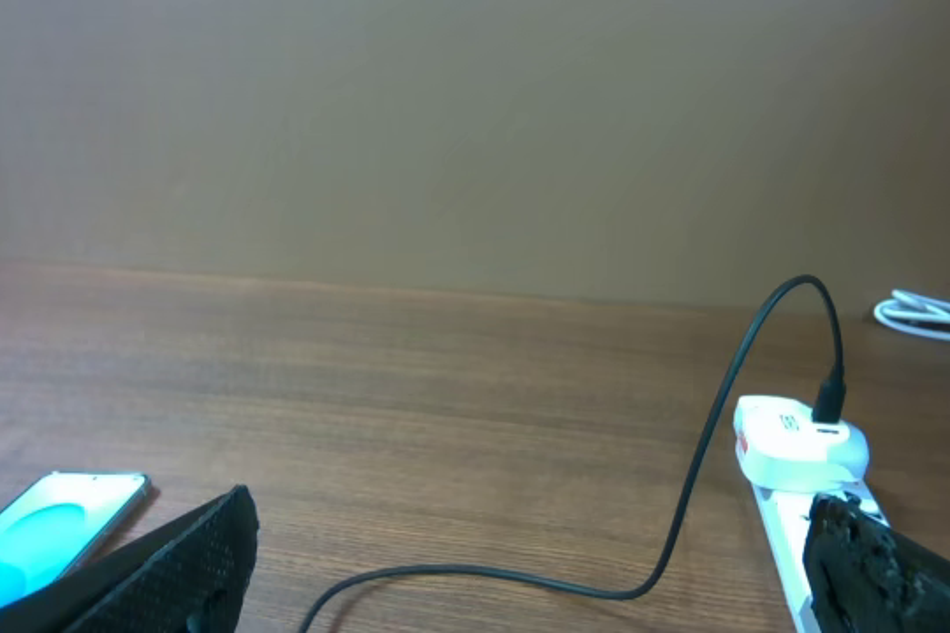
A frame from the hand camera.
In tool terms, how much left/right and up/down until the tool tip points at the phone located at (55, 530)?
Left 10.5 inches, then down 6.6 inches.
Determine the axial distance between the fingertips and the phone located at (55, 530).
About 6.4 inches.
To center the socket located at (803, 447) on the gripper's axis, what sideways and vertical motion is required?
Right 6.1 inches, then down 5.3 inches.
